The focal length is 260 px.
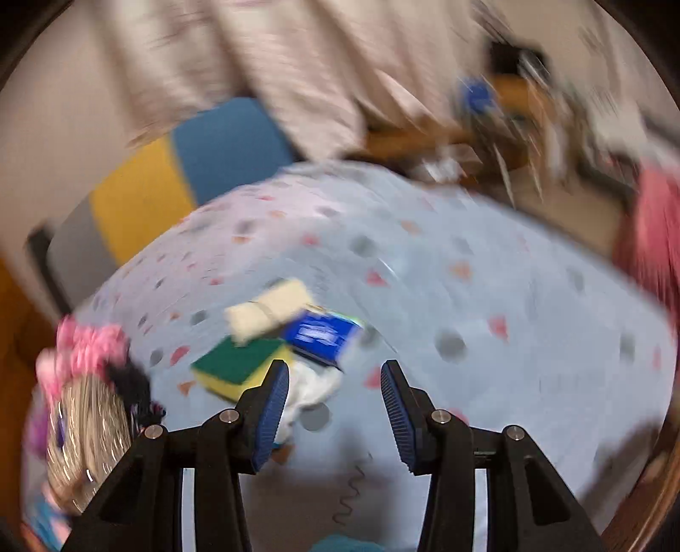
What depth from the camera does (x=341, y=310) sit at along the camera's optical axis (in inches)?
12.44

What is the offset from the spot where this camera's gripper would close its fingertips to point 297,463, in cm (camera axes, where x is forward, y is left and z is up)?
(7.0, 3.4, -11.2)

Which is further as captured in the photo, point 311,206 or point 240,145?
point 240,145

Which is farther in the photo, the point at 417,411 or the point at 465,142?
the point at 465,142

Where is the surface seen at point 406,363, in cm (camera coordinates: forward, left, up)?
(24.4, -7.0, -6.4)

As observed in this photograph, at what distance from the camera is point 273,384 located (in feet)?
0.323

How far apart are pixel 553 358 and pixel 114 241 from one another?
1.168m

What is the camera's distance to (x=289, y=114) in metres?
0.747

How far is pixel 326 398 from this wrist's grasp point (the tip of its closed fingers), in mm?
128

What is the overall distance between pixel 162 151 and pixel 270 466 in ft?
3.154

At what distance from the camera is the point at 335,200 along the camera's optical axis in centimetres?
50.1

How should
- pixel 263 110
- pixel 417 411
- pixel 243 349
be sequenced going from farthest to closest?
pixel 263 110 → pixel 243 349 → pixel 417 411

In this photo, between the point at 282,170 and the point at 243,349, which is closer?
the point at 243,349

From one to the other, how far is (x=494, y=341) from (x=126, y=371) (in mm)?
465

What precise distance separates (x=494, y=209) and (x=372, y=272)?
26.3cm

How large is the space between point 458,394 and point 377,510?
0.402ft

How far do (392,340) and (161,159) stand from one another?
92.6 cm

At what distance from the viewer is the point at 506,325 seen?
0.234 meters

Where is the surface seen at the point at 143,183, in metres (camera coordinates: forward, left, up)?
(0.666, 0.663, 0.398)

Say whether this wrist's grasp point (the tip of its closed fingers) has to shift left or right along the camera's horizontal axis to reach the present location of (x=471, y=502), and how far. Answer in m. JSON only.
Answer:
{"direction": "right", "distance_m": 0.031}

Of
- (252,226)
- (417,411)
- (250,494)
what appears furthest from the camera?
(252,226)

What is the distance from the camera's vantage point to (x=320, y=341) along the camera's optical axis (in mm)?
259

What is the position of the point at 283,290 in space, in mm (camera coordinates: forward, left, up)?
(306, 60, 8)

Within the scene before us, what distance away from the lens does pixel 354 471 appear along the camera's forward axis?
183mm

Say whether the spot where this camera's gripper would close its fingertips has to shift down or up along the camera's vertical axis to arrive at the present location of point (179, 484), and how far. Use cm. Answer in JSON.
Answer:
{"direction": "down", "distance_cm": 2.3}

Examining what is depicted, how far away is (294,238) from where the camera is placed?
42.1 cm

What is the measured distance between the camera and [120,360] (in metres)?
0.307
